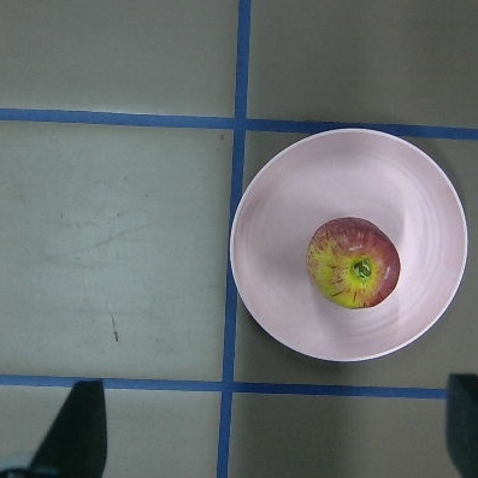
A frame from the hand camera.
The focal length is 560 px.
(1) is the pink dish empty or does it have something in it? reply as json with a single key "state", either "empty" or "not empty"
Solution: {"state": "not empty"}
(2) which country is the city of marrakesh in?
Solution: morocco
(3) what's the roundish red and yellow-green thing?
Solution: an apple
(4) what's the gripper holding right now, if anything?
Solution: nothing
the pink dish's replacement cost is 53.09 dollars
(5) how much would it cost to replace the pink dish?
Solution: replacing the pink dish would cost 53.09 dollars.
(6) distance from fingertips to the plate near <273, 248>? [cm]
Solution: 33.0 cm
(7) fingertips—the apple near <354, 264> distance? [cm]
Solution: 27.2 cm
